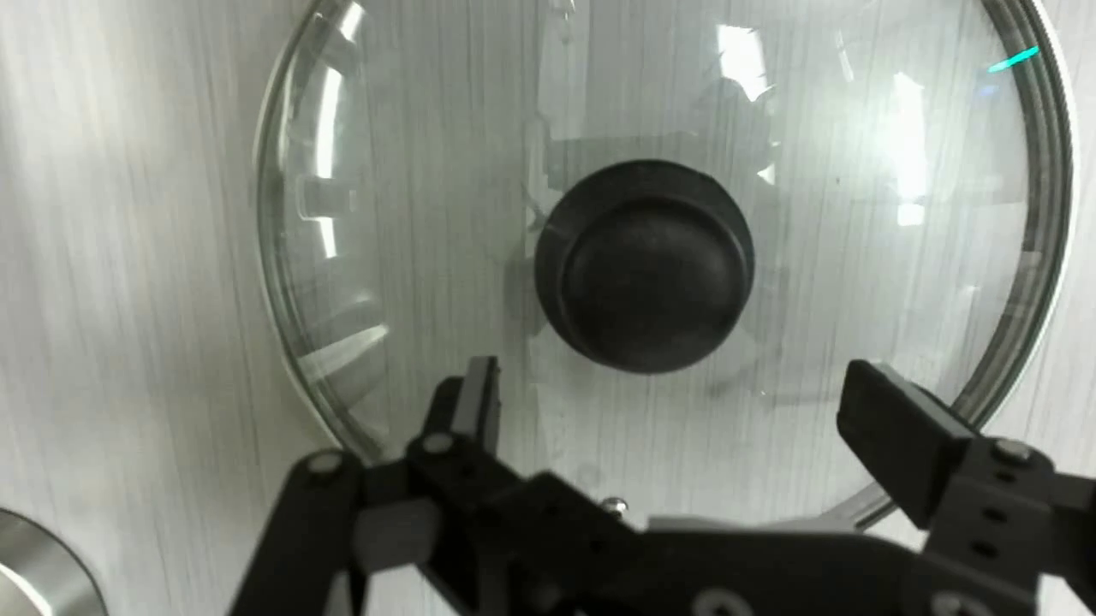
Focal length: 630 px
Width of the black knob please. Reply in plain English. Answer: Somewhere near 55 millimeters.
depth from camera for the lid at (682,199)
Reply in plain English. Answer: I'd estimate 151 millimeters.
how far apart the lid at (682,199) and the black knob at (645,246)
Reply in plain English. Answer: Around 15 millimeters, point to point.
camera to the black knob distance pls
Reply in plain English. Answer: The black knob sits about 149 millimeters away.
